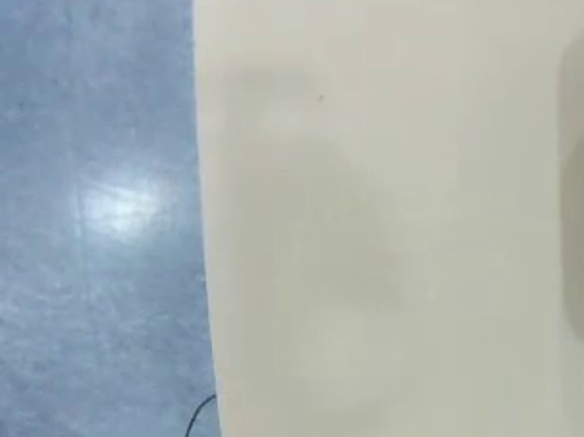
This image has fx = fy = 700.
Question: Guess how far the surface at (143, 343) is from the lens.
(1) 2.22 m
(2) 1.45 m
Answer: 2

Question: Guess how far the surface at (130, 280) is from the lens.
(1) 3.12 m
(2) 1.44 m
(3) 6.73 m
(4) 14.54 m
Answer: 2

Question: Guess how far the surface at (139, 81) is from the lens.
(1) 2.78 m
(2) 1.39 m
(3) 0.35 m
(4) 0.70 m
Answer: 2

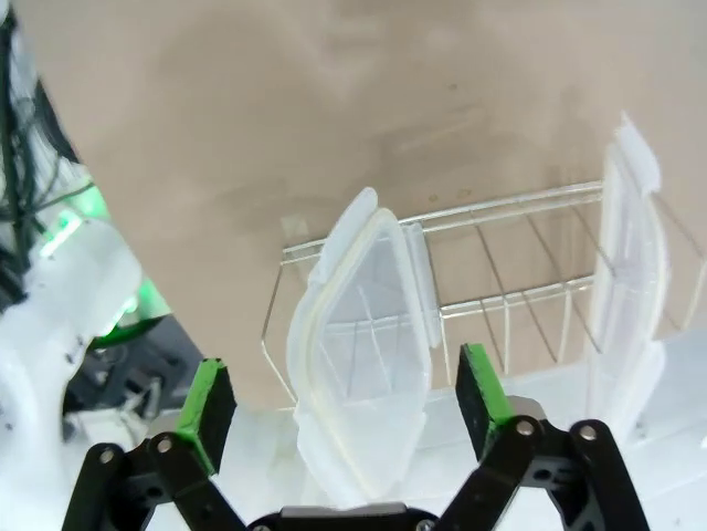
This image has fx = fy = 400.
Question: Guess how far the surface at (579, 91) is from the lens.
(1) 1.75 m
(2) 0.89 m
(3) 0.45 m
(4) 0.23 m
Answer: 4

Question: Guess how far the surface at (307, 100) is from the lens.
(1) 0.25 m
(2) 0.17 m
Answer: 1

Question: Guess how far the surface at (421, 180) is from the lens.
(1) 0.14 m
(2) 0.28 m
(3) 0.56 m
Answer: 2

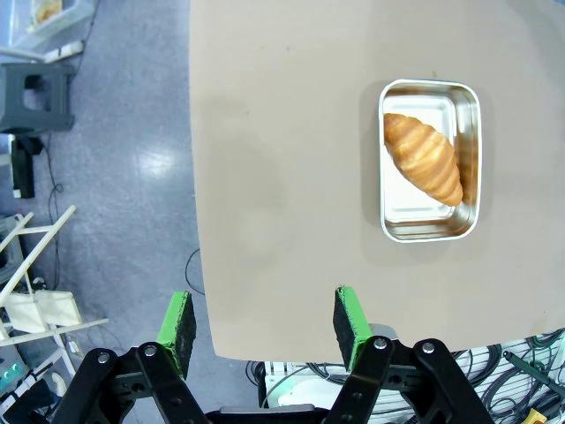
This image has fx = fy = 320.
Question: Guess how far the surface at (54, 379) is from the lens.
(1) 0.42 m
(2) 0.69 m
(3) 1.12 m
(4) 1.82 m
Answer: 4

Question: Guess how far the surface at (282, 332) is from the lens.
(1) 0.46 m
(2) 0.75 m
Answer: 1

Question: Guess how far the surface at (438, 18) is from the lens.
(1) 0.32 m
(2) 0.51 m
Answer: 1

